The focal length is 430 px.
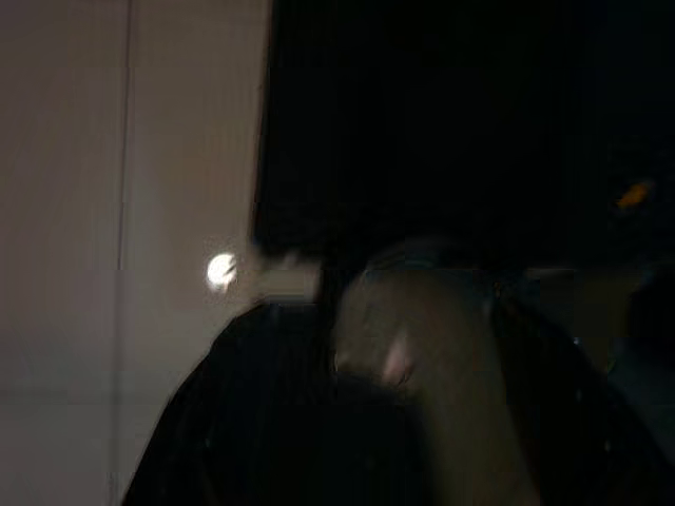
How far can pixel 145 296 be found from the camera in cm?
83.4

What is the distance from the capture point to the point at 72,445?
2.832 ft

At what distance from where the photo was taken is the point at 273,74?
22.03 inches

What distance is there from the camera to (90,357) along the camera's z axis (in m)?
0.860

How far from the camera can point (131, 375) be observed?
848mm

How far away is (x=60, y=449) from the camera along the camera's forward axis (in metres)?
0.866

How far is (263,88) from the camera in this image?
580 mm

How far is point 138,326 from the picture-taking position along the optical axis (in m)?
0.849
